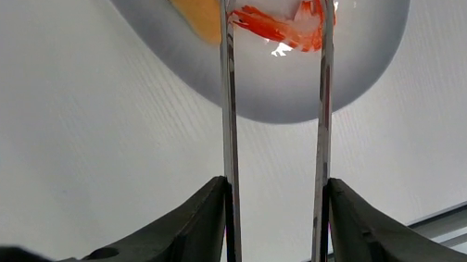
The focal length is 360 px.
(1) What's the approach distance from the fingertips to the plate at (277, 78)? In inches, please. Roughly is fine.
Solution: 5 inches.
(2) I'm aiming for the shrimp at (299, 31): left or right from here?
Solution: Right.
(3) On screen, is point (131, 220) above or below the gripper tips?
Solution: Below.
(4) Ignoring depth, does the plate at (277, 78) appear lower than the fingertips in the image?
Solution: No.
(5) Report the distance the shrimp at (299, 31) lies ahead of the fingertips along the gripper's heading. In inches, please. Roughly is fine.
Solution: 6 inches.
